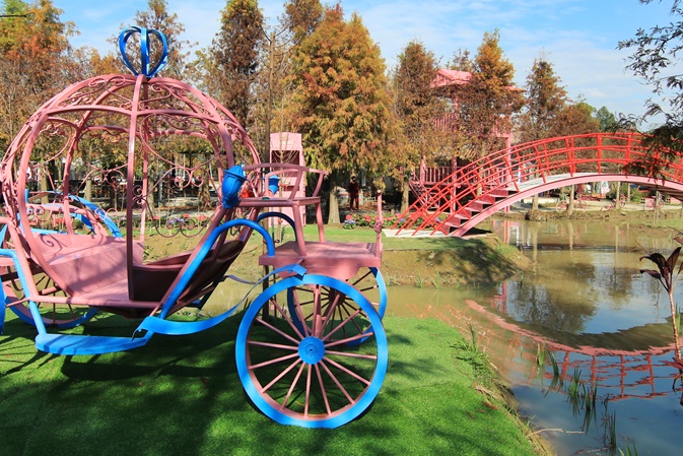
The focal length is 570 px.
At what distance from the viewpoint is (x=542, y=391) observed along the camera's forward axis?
605cm

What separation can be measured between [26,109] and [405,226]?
10.2m

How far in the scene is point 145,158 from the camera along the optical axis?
506 centimetres

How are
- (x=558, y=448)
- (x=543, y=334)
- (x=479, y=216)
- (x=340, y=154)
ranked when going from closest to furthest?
(x=558, y=448)
(x=543, y=334)
(x=479, y=216)
(x=340, y=154)

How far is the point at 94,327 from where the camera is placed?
216 inches

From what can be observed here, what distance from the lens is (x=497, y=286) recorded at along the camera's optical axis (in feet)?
37.3

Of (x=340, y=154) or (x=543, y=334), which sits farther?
(x=340, y=154)

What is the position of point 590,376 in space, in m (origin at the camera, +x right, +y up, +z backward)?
(2.84, -1.68, -6.68)

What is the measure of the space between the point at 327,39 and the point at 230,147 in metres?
12.1

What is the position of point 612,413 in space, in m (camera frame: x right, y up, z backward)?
(2.59, -1.76, -5.62)

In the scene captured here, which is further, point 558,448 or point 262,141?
point 262,141

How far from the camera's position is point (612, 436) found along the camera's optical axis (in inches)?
194

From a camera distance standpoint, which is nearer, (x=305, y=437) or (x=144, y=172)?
(x=305, y=437)

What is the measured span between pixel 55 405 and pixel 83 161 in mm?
15541

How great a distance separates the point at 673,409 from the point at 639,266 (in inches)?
357

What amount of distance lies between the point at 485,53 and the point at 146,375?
63.2ft

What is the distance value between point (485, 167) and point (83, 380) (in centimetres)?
1094

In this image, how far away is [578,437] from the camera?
16.5 feet

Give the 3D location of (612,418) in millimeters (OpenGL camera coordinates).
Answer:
(2481, -1732, -5384)

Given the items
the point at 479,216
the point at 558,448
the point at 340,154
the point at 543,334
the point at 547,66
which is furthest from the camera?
the point at 547,66

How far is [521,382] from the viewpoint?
6309 millimetres

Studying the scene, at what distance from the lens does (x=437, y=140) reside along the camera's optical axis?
742 inches

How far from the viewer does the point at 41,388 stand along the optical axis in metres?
4.10
